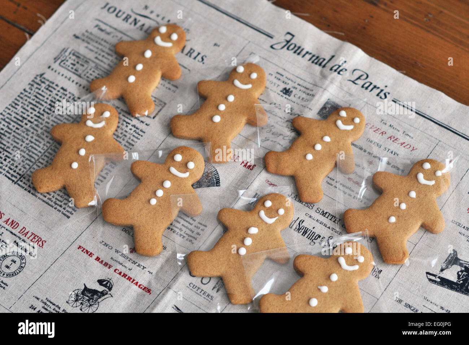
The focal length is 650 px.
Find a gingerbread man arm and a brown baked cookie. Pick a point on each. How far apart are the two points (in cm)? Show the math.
Gingerbread man arm: pixel (434, 218), depth ≈ 51.9 cm
Brown baked cookie: pixel (324, 282), depth ≈ 49.9 cm
Difference in the image plane ≈ 10.1 cm
Depth difference = 51.9 - 49.9 = 2.0 cm
Distance = sqrt(difference in the image plane^2 + depth difference^2) = sqrt(10.1^2 + 2.0^2) = 10.3 cm
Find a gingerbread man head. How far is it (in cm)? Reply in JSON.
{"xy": [430, 176], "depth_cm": 53.1}
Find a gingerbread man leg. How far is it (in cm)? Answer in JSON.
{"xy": [47, 180], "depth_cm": 53.4}
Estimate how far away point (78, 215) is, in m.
0.532
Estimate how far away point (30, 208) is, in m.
0.536
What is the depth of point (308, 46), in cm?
59.3
